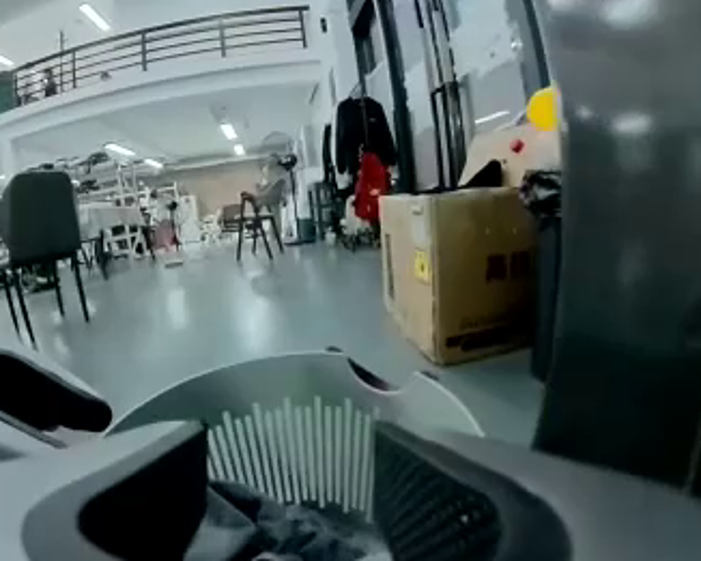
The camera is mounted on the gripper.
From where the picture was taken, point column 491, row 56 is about 156.6 cm away.
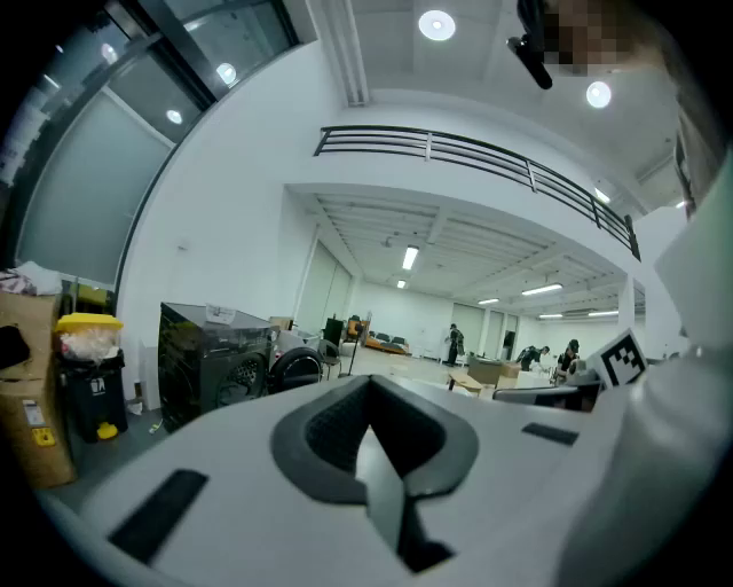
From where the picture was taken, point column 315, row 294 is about 379.8 cm away.
